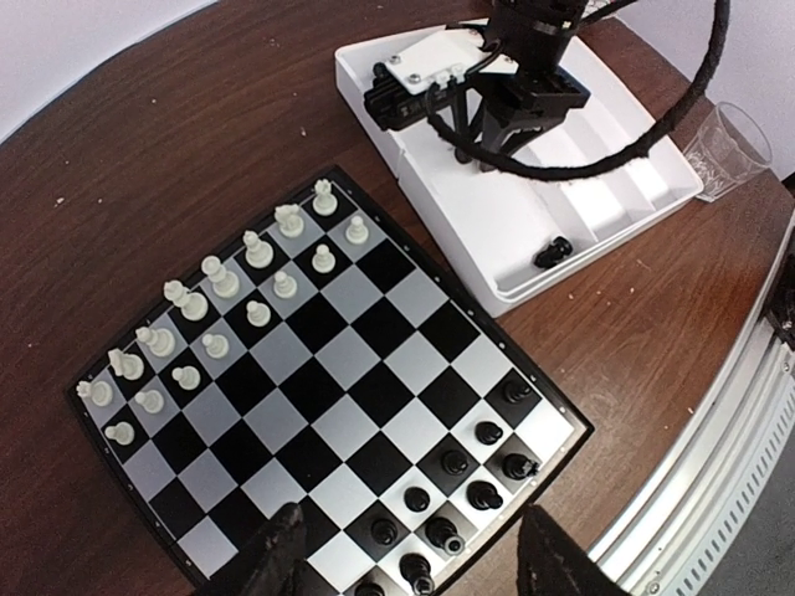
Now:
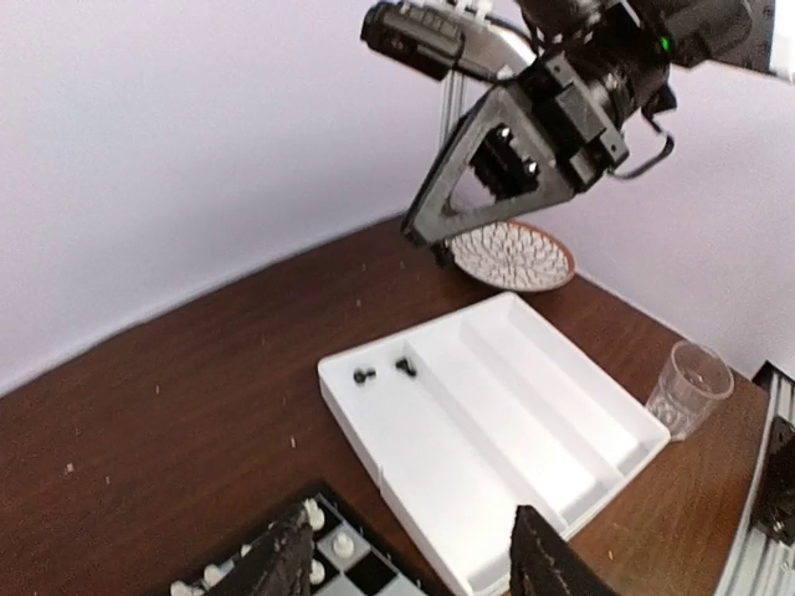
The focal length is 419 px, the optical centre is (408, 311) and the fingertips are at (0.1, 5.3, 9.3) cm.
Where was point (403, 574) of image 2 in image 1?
[421, 268]
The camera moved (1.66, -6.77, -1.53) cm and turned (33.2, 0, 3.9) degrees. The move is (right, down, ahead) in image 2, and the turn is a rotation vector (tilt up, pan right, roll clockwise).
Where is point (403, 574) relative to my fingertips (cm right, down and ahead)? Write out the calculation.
Same point in image 1: (421, 268)
Lens distortion: too large to triangulate
Depth ≈ 28.0 cm
Right of the camera ≈ -0.4 cm
Down from the camera ≈ 20.3 cm
Offset = (right, down, depth) − fingertips = (-0.4, 20.3, 28.0) − (0.1, 5.3, 9.3) = (-0.5, 15.0, 18.7) cm
If I closed now, would that point be between the fingertips? no
